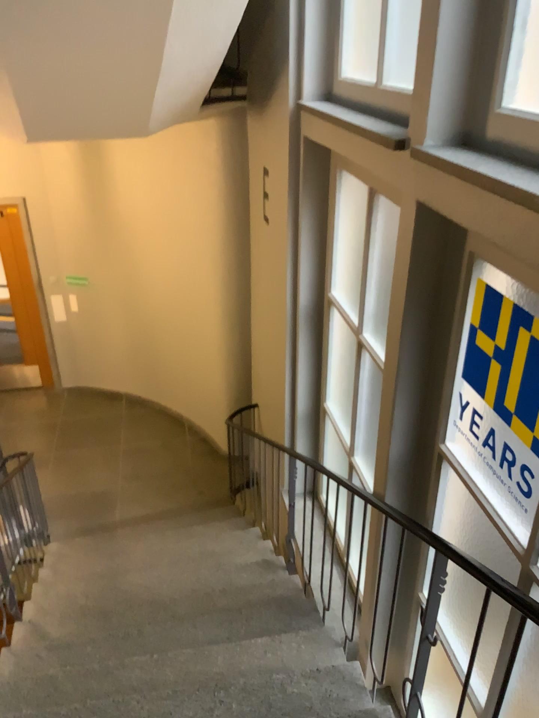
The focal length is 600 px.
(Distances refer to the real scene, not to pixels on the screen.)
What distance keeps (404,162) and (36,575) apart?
3.53 m

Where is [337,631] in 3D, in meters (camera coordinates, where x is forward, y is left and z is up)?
(3.13, -0.36, -1.45)

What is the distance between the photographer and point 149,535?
4.82 m

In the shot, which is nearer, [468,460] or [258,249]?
[468,460]

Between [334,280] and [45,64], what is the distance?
188 cm

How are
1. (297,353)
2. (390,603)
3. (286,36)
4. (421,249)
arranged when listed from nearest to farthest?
(421,249)
(390,603)
(286,36)
(297,353)

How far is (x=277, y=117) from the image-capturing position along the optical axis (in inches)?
151

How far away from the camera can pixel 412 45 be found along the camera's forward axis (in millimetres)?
2486

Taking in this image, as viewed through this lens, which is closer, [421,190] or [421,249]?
[421,190]

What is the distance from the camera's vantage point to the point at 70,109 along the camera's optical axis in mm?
3486

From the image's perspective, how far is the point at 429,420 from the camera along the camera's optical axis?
2.46 m

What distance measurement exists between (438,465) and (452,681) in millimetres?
865

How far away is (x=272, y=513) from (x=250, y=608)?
1080 millimetres

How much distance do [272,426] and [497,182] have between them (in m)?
3.64

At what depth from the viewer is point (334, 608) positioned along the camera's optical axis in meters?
3.30

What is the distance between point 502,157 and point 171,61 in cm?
200

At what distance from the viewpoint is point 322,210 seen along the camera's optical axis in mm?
3697

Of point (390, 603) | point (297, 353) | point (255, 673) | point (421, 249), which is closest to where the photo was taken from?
point (421, 249)

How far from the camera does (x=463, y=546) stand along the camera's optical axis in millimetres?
2512

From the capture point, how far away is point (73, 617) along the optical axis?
340cm

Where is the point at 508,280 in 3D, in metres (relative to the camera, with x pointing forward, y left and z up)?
(1.88, -0.75, 0.22)

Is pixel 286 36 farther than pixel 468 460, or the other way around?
pixel 286 36

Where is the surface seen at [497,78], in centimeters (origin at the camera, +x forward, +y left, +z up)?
(180, -68, 81)
